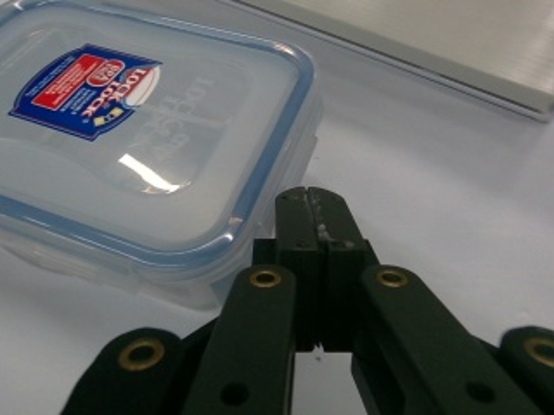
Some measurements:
<question>How far back from the lens is the point at column 33, row 66?</question>
<answer>14.0 cm.</answer>
<question>How far back from the lens is the point at column 404, row 44?</question>
<answer>18.4 cm.</answer>
<question>How far back from the lens is the point at column 49, row 73?</question>
<answer>13.8 cm.</answer>
<question>How far back from the lens is the point at column 452, row 108?</question>
<answer>17.3 cm.</answer>
<question>How far back from the lens is the point at column 501, row 57?</question>
<answer>17.5 cm.</answer>
<question>How far back from the lens is the point at column 426, row 267?</question>
<answer>13.1 cm.</answer>
